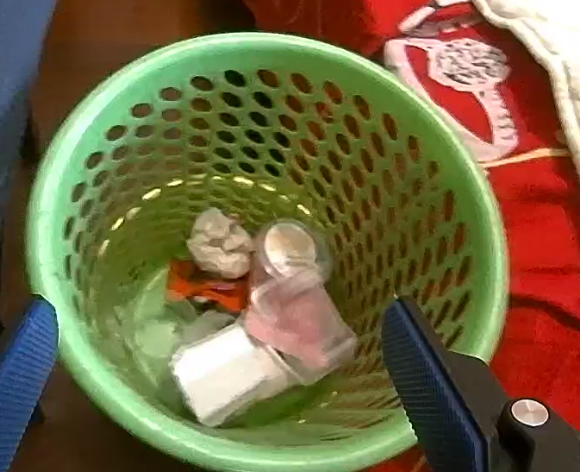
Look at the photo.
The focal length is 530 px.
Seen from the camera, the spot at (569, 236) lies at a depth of 12.0 inches.
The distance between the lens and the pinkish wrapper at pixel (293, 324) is 16.6 inches.
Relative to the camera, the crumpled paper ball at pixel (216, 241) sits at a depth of 18.1 inches.
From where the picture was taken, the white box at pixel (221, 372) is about 14.4 inches away.
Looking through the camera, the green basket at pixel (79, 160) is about 10.9 inches away.
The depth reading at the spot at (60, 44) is 34.4 inches.
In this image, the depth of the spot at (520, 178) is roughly 12.9 inches.
